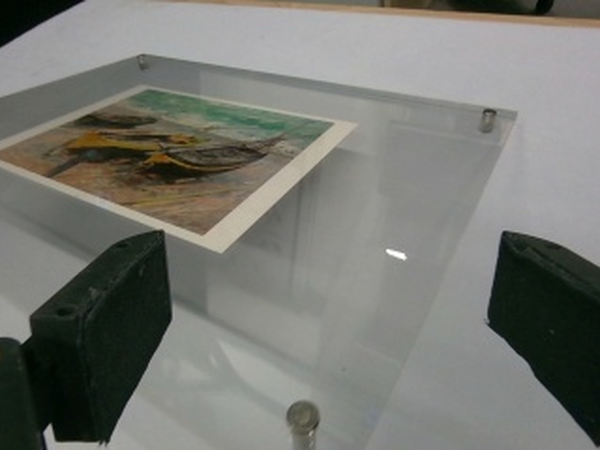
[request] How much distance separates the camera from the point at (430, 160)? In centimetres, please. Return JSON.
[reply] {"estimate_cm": 23.9}
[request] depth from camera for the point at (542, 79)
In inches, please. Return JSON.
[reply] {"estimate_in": 10.8}
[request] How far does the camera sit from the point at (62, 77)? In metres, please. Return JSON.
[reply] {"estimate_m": 0.396}
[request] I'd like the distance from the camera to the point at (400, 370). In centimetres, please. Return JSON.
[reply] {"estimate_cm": 16.2}
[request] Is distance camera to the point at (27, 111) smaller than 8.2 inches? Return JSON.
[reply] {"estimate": false}
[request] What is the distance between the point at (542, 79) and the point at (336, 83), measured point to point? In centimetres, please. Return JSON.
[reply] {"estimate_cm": 14.0}
